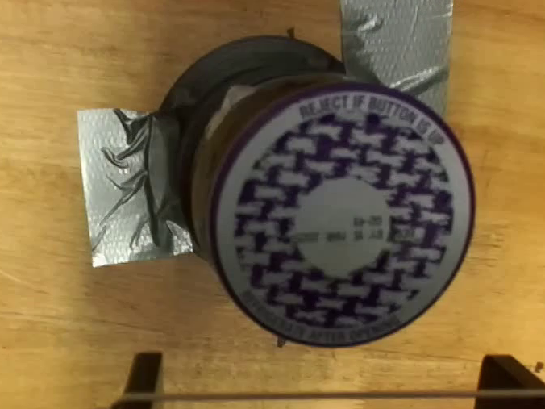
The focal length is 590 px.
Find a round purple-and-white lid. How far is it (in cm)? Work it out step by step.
Position in the image: (342, 225)
Opposite edges: (329, 346), (355, 83)
Span in the image = √((355 - 329)² + (346 - 83)²) = 264 px
Physical span ≈ 6.3 cm
Distance = focal length · physical span / span in the image = 590 · 6.3 / 264 = 14.1 cm
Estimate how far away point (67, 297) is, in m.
0.288
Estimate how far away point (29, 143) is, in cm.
26.3
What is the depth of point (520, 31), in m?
0.260
